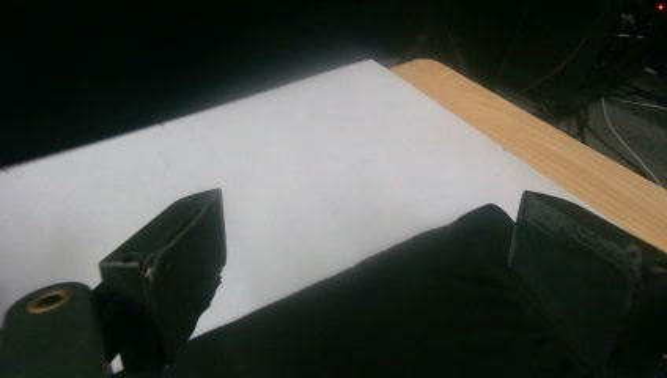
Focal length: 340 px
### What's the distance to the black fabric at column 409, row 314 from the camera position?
18.2 cm.

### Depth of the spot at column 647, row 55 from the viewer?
139.4 cm.

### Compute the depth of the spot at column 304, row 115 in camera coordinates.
32.8 cm.

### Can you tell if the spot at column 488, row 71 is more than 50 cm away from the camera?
Yes.

